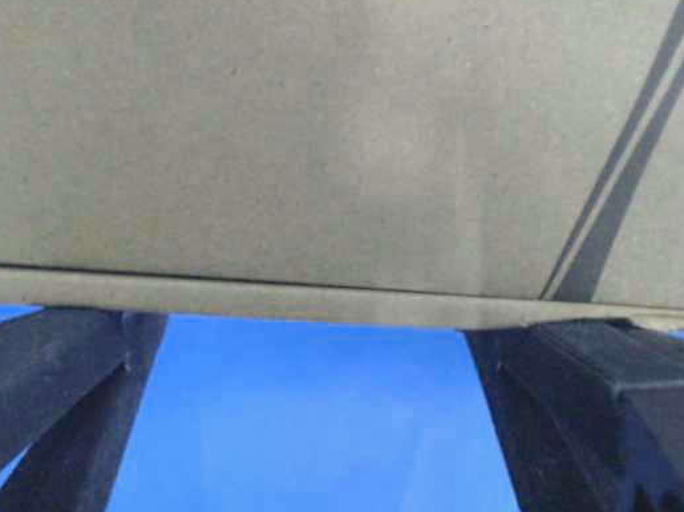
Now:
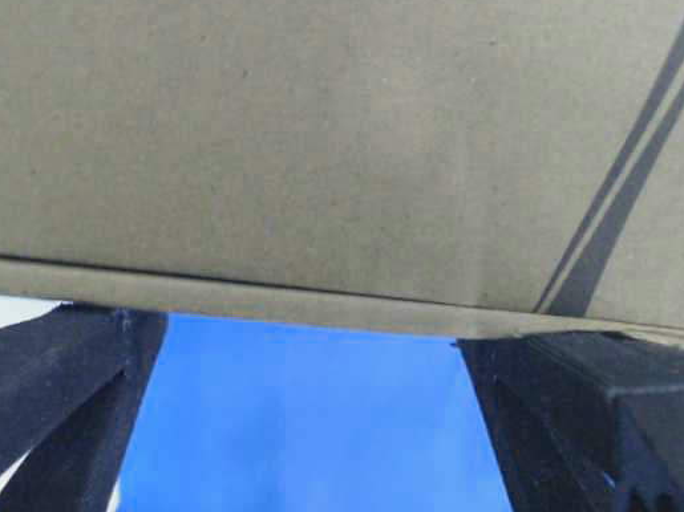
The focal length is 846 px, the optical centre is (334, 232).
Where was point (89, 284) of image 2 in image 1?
moved
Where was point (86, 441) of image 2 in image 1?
on the gripper
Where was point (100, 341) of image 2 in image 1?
on the gripper
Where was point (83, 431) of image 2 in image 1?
on the gripper
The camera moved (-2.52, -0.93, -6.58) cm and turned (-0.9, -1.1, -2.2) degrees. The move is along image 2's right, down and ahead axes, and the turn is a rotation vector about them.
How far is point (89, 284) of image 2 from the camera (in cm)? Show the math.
Same point in image 1: it moved, so can't triangulate
Depth by eye ~ 11.8 cm
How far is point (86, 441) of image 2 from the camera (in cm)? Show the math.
Same point in image 1: it moves with the camera, so can't triangulate
Depth by eye ~ 12.7 cm
